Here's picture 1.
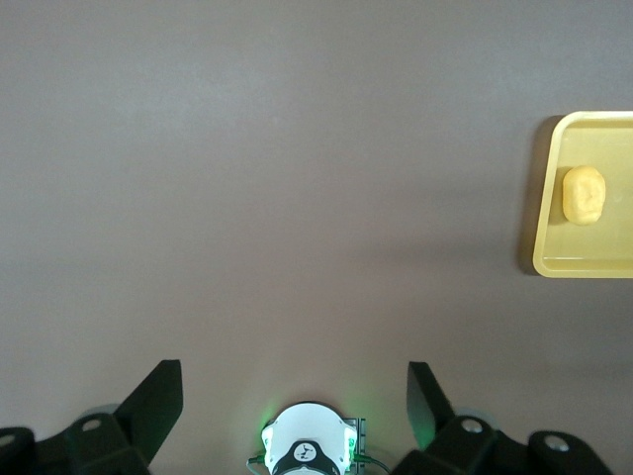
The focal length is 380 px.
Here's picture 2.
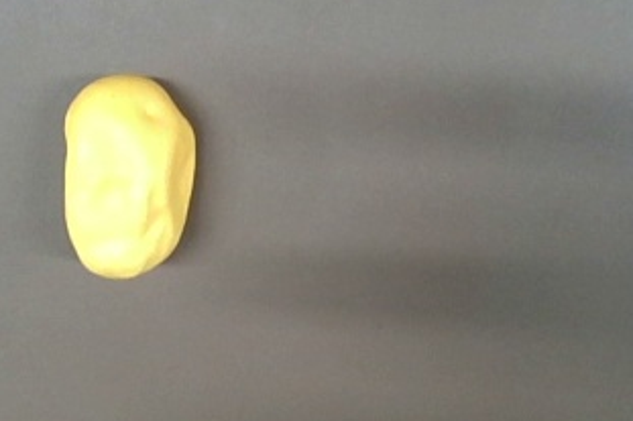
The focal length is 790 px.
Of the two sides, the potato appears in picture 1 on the right.
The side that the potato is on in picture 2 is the left.
